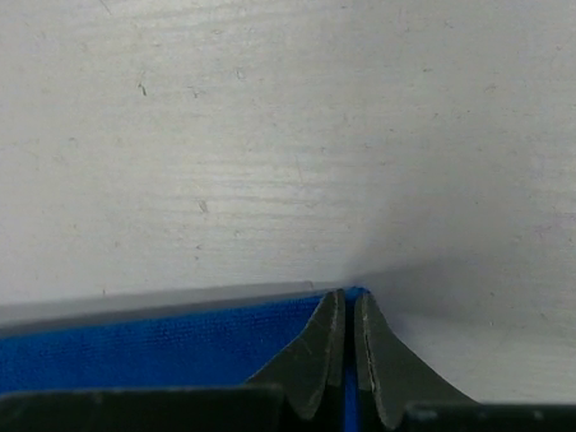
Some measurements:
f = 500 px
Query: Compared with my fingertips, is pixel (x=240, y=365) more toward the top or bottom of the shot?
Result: Pixel (x=240, y=365) is nearer the bottom of the shot than the fingertips.
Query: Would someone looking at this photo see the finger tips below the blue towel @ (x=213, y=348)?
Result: No.
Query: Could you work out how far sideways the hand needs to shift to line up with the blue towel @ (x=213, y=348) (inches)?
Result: Estimate: 2 in left.
